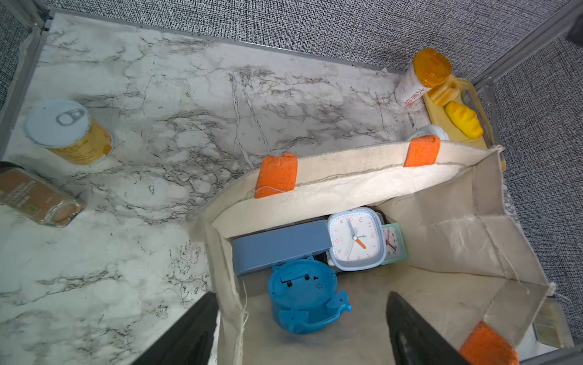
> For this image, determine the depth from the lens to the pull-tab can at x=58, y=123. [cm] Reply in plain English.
Estimated at 29.1 cm.
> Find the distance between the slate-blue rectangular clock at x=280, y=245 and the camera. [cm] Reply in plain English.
29.4 cm or so.
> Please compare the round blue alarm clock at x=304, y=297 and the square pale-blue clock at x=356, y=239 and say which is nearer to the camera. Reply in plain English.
The round blue alarm clock is in front.
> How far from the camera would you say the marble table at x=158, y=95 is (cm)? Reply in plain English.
40.0 cm from the camera.
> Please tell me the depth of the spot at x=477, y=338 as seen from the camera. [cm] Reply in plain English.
19.3 cm.
